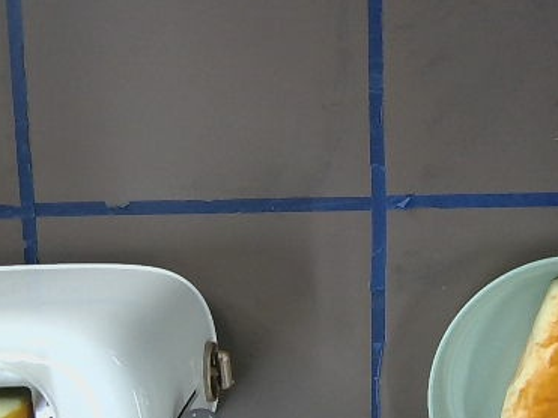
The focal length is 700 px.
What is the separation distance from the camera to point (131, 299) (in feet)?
1.381

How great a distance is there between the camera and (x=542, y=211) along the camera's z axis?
18.61 inches

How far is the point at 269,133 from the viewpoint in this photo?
0.483 meters

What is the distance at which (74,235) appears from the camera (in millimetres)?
504

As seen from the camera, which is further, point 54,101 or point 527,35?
point 54,101

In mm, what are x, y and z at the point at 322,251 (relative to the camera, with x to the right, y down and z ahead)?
(31, 30, 490)

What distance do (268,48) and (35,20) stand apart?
158 mm

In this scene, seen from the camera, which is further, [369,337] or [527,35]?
[369,337]

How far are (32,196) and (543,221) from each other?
35.8cm

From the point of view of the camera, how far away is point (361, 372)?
0.497m

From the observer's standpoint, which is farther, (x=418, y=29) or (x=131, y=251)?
(x=131, y=251)

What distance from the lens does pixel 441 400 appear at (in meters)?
0.480

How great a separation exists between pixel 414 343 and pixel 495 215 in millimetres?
108

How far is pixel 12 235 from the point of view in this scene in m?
0.508

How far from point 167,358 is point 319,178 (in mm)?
167

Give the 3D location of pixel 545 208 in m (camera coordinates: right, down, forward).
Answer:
(0.186, -0.001, 0.472)

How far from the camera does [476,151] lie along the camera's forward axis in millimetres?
472

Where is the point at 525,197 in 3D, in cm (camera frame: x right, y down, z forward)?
(17.2, -0.8, 47.3)

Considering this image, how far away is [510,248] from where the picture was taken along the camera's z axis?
1.567 feet

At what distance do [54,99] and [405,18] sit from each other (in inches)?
9.64
